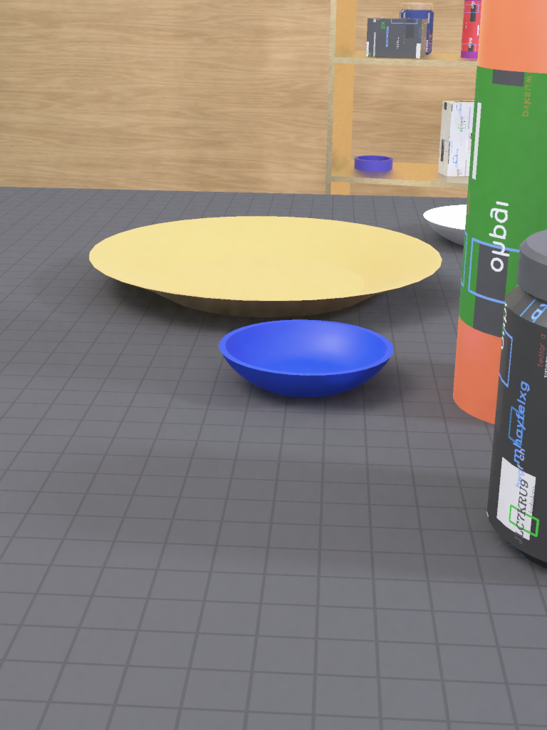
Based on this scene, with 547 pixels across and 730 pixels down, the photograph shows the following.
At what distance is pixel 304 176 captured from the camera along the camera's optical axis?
3.279m

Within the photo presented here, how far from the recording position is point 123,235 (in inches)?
28.34

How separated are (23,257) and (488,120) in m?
0.400

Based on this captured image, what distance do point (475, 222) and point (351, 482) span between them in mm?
129

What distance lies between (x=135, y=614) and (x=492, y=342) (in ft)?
0.694

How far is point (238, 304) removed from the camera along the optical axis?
59.5cm

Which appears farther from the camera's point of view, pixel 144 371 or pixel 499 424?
pixel 144 371

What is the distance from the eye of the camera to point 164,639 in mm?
319

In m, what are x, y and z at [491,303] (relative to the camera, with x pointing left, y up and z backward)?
(-0.093, 0.026, -0.464)

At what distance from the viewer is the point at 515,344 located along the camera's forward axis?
34.8cm

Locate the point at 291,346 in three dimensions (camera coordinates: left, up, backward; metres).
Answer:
(-0.009, 0.009, -0.548)

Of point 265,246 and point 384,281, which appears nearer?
point 384,281

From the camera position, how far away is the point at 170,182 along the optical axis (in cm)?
339.1

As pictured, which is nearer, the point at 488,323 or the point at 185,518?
the point at 185,518

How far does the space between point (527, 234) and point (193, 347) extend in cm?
19.8

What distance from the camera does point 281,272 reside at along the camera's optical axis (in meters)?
0.704

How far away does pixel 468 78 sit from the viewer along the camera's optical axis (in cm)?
307.1
